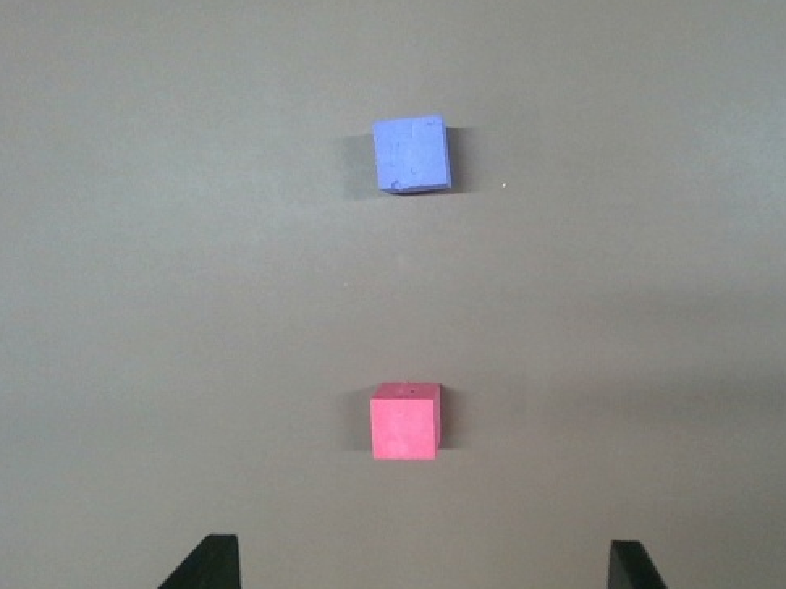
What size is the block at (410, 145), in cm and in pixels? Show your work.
True size ≈ 6.2 cm
Edges: (408, 119), (415, 191)
Size in pixels = √((415 - 408)² + (191 - 119)²) = 72 px
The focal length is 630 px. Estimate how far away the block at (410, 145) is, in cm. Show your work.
Depth = focal length · true size / size in pixels = 630 · 6.2 / 72 = 54.2 cm
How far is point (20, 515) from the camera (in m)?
0.683
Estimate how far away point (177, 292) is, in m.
0.633
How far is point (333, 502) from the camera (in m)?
0.666
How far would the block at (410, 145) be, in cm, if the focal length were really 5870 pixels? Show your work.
Depth = focal length · true size / size in pixels = 5870 · 6.2 / 72 = 505.5 cm
